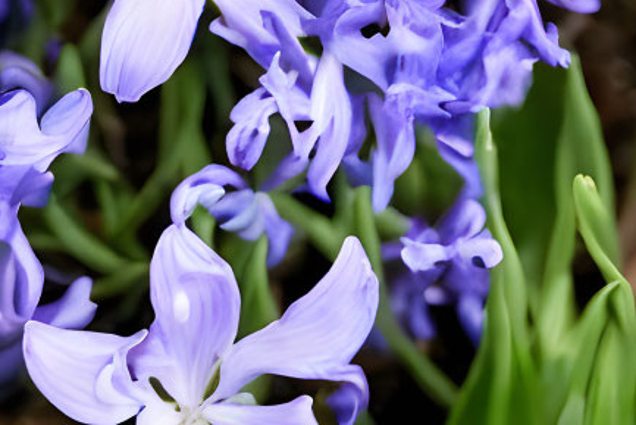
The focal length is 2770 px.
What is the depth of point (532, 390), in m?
0.355
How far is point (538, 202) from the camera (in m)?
0.387
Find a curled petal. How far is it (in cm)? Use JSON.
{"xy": [312, 330], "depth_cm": 31.1}
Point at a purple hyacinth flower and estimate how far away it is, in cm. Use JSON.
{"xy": [204, 406], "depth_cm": 31.3}
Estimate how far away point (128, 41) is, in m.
0.303
